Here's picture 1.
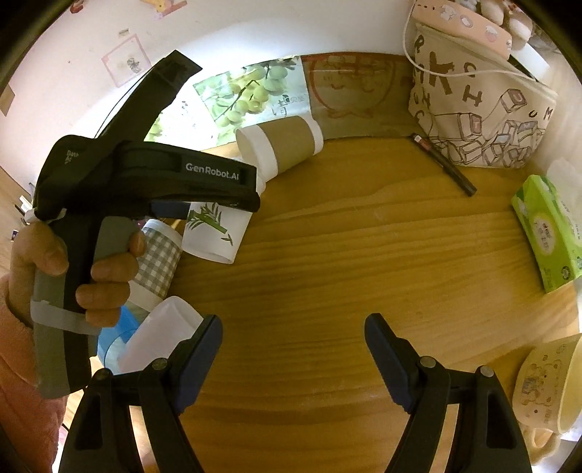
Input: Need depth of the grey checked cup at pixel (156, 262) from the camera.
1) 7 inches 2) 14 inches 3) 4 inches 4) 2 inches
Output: 1) 7 inches
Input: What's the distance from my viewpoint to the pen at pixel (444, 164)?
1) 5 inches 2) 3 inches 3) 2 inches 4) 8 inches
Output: 4) 8 inches
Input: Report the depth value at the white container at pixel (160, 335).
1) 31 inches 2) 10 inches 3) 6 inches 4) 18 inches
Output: 3) 6 inches
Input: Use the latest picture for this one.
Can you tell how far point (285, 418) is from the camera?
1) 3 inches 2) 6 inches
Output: 2) 6 inches
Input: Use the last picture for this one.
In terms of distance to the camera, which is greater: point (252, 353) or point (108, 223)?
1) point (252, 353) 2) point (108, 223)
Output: 1) point (252, 353)
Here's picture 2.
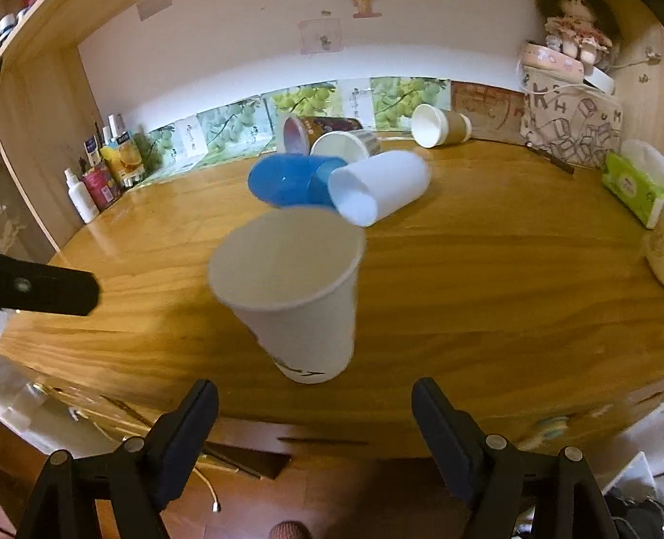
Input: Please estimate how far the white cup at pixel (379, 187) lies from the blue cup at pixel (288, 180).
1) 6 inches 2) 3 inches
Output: 2) 3 inches
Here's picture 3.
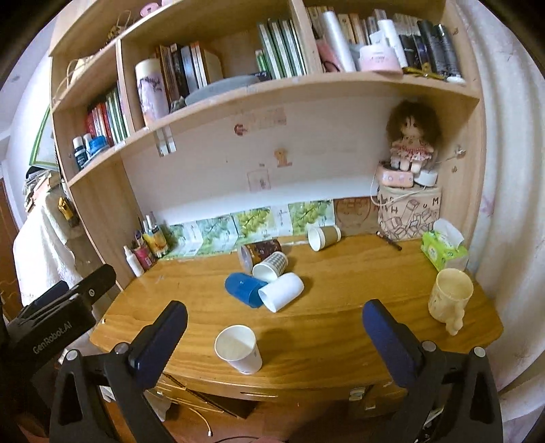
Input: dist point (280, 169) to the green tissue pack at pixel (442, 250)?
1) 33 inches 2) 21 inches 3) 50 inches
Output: 2) 21 inches
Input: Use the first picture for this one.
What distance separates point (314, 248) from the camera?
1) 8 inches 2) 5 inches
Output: 1) 8 inches
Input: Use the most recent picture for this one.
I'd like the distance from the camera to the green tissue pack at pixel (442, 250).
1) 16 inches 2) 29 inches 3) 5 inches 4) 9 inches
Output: 1) 16 inches
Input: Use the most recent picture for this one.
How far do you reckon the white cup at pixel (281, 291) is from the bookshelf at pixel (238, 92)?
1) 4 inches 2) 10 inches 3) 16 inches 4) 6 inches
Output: 3) 16 inches
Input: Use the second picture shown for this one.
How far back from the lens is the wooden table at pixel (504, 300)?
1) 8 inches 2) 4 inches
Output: 1) 8 inches
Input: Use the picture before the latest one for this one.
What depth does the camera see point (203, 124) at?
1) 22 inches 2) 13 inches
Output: 1) 22 inches
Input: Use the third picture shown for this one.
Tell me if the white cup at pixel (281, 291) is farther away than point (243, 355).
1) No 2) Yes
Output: 2) Yes
